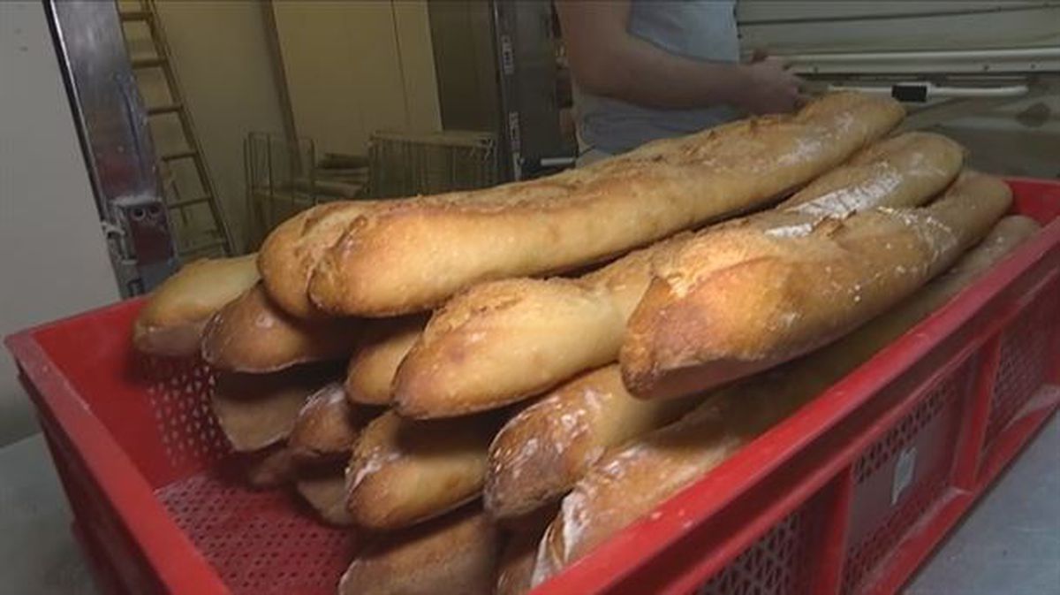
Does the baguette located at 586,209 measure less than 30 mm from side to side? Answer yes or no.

No

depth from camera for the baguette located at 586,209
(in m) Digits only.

0.844

